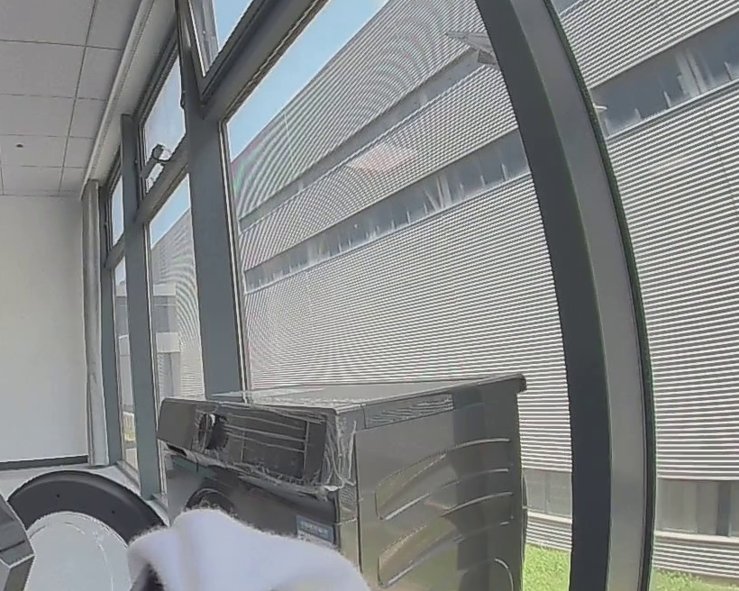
Tell me how far it is between the surface at (257,416) and the surface at (85,225). (in feet)
Best guess: 17.2 feet.
how far away is the surface at (264,259) from the camera in this shot
(in feet)
5.7 feet, roughly.
distance camera the surface at (199,10)
(in feet)
Around 7.1 feet.
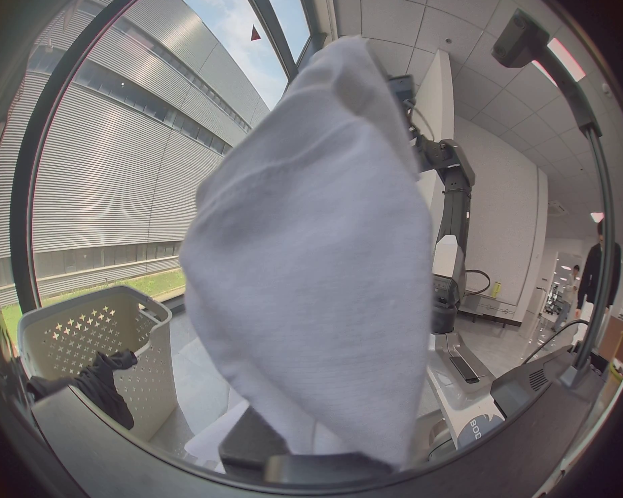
Tell me how far it is between the surface at (449,123) and the surface at (189,379). (in feet)
Best guess: 7.7 feet.
how far away is the surface at (433,121) from the camera in this shot
(in feet)
4.1 feet, roughly.
distance camera the surface at (189,379)
(in feet)
Around 1.5 feet.
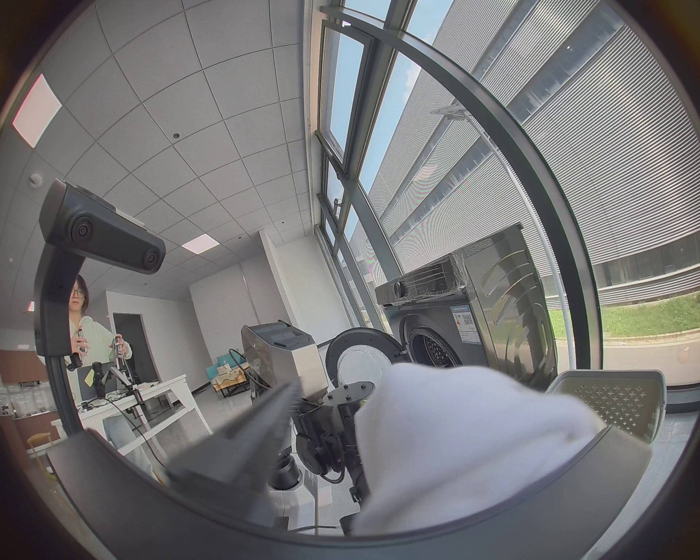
Tell me how far it is between the surface at (498,204) and the surface at (326,285). (in feet)
Best guess: 16.6 feet.
how far away is the surface at (276,217) from the camera in this shot
(in feet)
13.1 feet, roughly.
distance camera the surface at (206,325)
(in feet)
Around 16.0 feet.
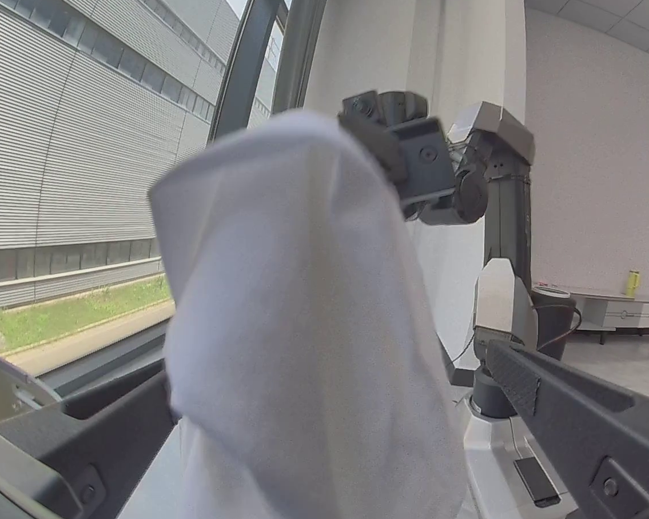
Tell me how far it is between the surface at (540,86) and the surface at (422,63). (in feet)
Best guess: 3.6 feet.
how far away is the surface at (187,26) from the camera in this shot
(in feet)
3.2 feet, roughly.
distance camera the surface at (238,33)
(in feet)
Around 4.4 feet.
